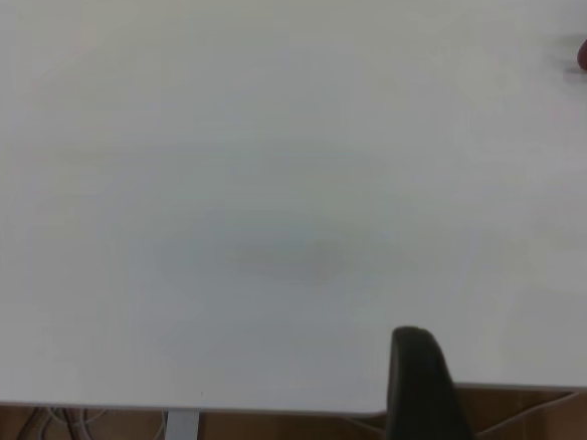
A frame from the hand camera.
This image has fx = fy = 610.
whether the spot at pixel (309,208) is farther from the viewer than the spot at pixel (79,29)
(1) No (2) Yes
1
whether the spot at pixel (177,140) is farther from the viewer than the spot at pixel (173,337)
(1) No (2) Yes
2
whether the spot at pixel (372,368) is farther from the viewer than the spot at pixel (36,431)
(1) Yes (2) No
2
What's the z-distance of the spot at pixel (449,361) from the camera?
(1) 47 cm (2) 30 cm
1
